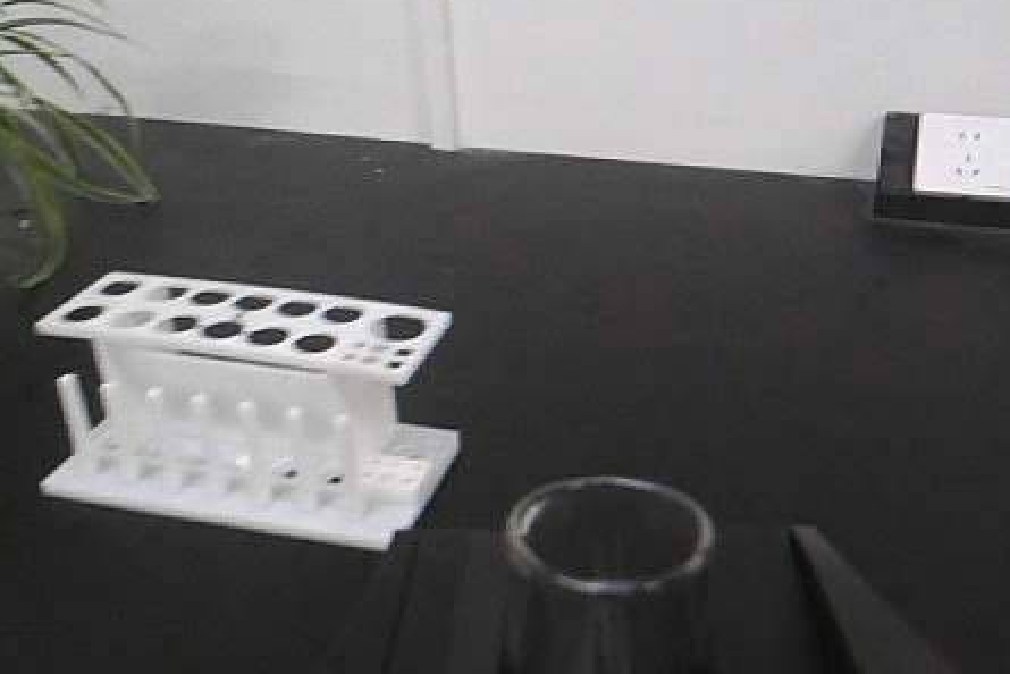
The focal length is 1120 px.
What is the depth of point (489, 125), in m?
1.142
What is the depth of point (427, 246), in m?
0.944
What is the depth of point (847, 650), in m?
0.091
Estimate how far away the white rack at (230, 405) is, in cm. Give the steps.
True size: about 22.4 cm
Edge pixels: (57, 382), (457, 435)
Size in the image = sqrt((457 - 57)^2 + (435 - 382)^2) = 403 px
Depth = focal length * true size / size in the image = 1120 * 22.4 / 403 = 62.3 cm
